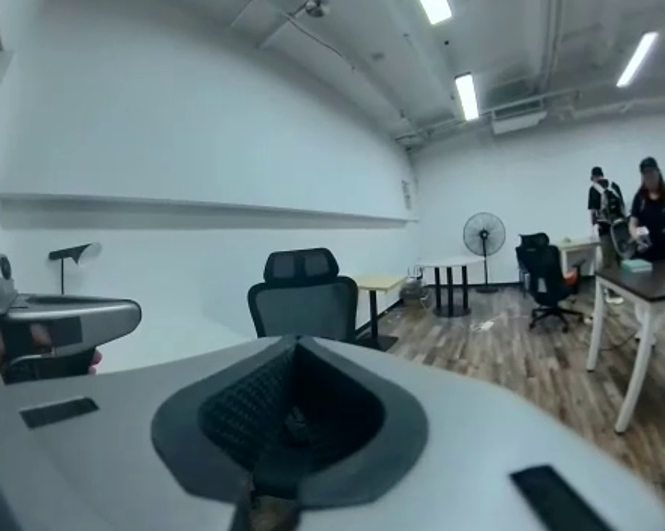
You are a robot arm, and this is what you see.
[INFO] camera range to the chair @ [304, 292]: 1.07 meters
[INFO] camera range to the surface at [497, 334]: 2.19 meters
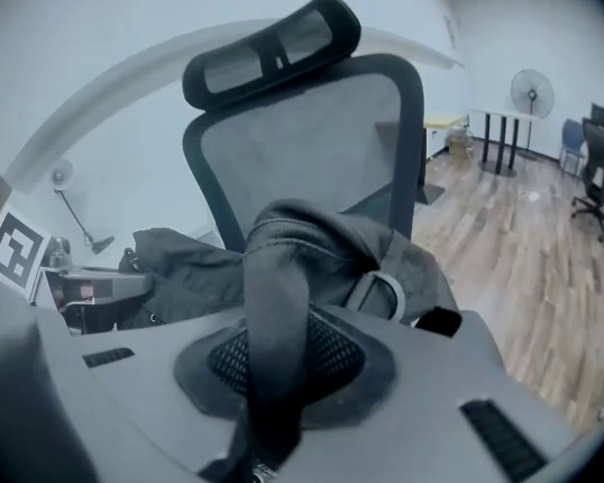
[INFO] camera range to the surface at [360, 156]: 0.28 meters
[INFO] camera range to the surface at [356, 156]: 0.29 meters
